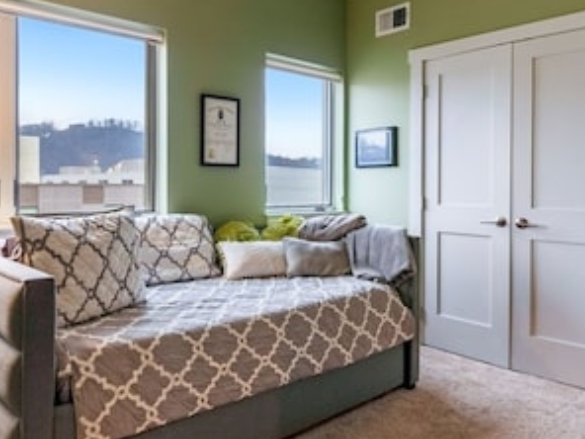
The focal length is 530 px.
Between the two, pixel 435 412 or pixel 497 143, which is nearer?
pixel 435 412

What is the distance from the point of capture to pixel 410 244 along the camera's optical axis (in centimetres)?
300

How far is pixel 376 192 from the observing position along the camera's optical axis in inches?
160

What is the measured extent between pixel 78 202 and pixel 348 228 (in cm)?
154

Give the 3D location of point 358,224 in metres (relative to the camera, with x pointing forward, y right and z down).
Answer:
(3.23, 0.37, 0.01)

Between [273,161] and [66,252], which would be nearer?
[66,252]

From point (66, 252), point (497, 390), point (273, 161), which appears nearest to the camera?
point (66, 252)

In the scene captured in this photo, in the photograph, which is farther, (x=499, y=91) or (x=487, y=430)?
(x=499, y=91)

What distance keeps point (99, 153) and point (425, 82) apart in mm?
2227

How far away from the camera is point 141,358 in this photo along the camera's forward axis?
179 centimetres

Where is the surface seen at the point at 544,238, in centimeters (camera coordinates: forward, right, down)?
(328, 141, 8)

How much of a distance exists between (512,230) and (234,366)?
6.77 ft

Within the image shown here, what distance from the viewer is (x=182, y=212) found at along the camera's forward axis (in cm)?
315

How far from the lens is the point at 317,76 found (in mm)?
4060

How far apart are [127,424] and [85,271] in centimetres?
62

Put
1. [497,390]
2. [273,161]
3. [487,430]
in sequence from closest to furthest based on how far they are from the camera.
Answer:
[487,430] < [497,390] < [273,161]

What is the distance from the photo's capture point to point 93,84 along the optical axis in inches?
110

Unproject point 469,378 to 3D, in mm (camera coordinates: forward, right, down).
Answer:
(3280, 965, 868)

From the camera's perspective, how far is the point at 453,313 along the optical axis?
12.2 ft

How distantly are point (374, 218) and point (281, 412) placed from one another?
2.06m

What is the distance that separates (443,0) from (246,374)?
2.78m

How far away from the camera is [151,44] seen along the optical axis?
300 centimetres

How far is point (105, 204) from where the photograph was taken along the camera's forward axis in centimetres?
290
